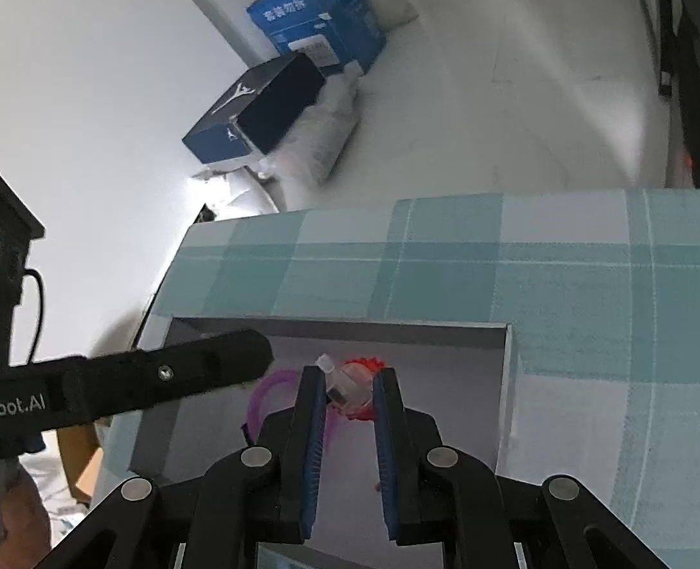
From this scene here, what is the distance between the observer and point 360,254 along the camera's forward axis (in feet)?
0.820

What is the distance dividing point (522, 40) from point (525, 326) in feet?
3.729

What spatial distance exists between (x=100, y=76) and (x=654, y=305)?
112.2 centimetres

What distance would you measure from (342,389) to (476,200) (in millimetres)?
153

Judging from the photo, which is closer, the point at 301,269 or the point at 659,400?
the point at 659,400

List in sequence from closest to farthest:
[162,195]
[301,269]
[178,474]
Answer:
[178,474] → [301,269] → [162,195]

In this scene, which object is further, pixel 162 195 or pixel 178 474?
pixel 162 195

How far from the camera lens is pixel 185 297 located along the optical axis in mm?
318

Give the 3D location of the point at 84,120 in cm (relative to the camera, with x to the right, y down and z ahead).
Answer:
(-65.5, -40.0, 75.6)

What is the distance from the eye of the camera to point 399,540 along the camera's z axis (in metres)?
0.067

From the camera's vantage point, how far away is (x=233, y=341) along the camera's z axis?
0.440 ft

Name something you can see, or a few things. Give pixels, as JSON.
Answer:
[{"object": "clear tag", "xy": [350, 383]}]

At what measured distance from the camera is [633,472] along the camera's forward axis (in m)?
0.123

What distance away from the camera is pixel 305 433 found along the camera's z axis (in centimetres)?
8.7

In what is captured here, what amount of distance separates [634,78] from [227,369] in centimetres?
106.7

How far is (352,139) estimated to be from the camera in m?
1.025

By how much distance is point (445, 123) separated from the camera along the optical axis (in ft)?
2.952

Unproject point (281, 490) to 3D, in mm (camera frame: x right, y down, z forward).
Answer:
(-14, 41, 71)
